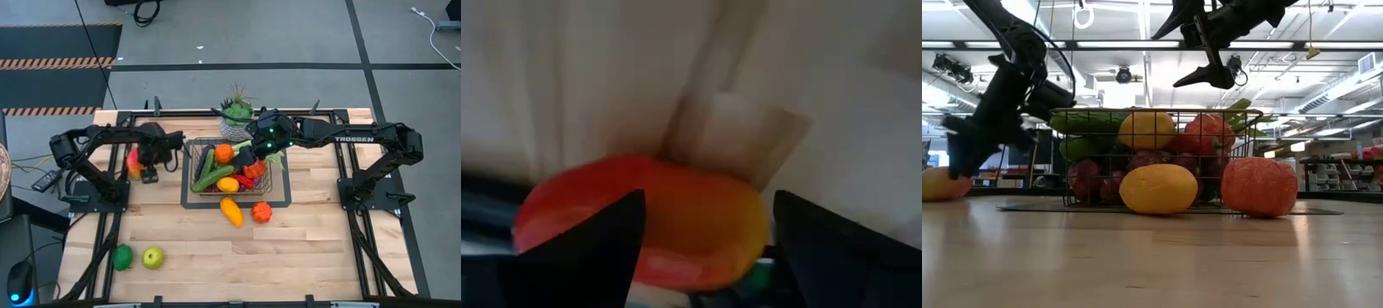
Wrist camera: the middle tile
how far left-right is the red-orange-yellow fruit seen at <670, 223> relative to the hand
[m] Left by 0.018 m.
